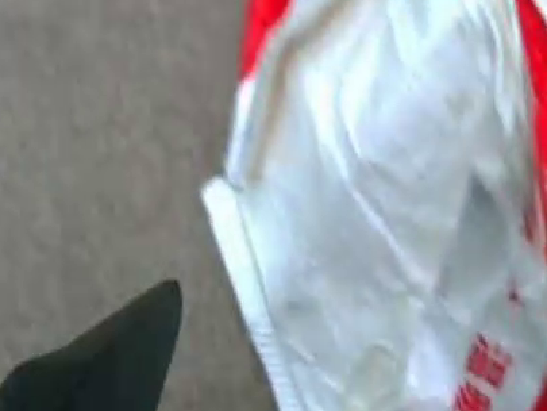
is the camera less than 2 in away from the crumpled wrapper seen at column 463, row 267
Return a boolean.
false
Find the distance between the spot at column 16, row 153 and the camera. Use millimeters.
Its depth is about 182 mm.
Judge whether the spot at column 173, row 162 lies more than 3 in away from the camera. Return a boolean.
true
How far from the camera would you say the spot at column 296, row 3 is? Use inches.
6.1 in or so.
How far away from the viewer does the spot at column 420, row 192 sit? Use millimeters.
It's roughly 122 mm from the lens.
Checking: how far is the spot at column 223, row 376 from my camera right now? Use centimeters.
Roughly 15.7 cm.
